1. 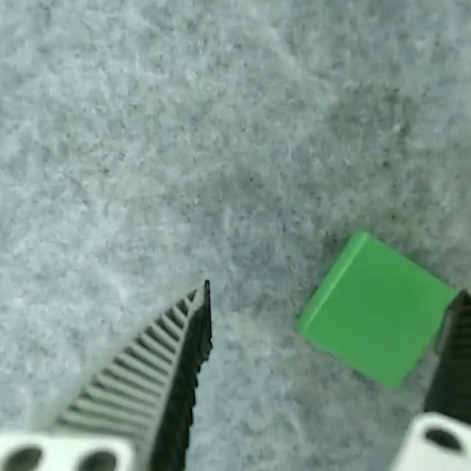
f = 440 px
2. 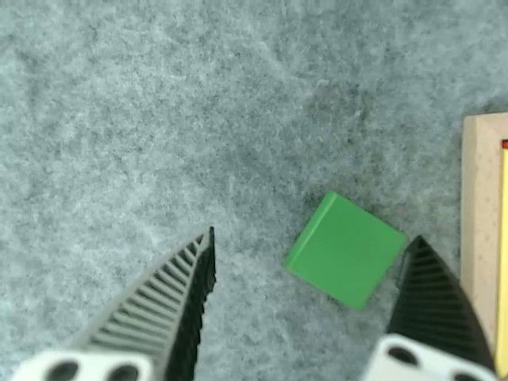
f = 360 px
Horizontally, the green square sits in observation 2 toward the right.
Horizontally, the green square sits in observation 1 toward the right.
